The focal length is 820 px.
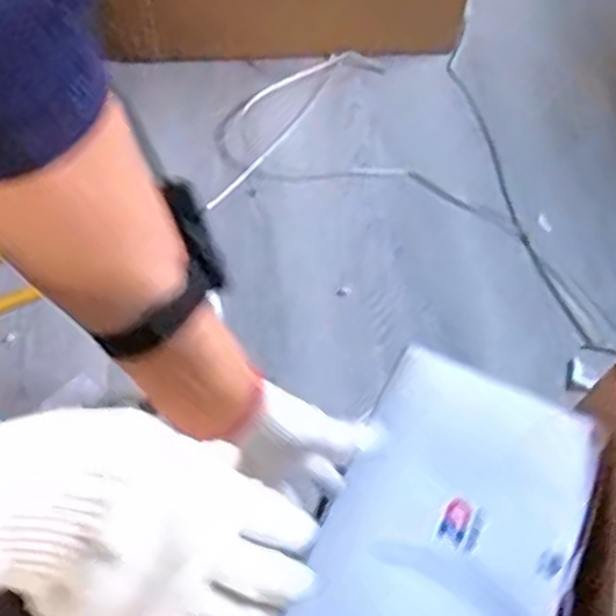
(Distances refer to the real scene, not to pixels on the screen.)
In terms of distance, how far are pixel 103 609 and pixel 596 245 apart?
40.98 inches

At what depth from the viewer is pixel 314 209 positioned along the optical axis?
1.239m

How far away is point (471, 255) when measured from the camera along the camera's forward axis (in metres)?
1.204

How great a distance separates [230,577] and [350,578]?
26.8 cm

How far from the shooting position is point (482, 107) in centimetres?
137.4

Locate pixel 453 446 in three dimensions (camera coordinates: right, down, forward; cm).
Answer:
(11.7, 11.2, 65.3)

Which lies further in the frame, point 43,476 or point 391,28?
point 391,28

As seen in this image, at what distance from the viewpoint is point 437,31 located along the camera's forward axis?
4.657 feet

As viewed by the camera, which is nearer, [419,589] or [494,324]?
[419,589]

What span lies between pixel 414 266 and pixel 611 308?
0.939 ft

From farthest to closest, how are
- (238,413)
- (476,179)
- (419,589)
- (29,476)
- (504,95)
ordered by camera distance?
(504,95) → (476,179) → (419,589) → (238,413) → (29,476)

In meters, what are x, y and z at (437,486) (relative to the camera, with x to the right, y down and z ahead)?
(0.103, 0.141, 0.637)

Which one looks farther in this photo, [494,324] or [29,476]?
[494,324]

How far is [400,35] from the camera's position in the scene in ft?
4.903

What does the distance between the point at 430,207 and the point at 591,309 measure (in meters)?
0.282

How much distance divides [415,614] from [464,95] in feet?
3.275

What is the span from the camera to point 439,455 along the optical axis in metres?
0.649

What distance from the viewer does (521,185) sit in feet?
4.185

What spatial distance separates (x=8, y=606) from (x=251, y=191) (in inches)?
25.90

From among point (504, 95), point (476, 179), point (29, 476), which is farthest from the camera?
point (504, 95)

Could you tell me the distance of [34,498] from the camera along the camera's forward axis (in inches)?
12.08

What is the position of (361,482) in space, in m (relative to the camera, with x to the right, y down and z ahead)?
(0.042, 0.137, 0.637)

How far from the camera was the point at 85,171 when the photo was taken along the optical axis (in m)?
0.370
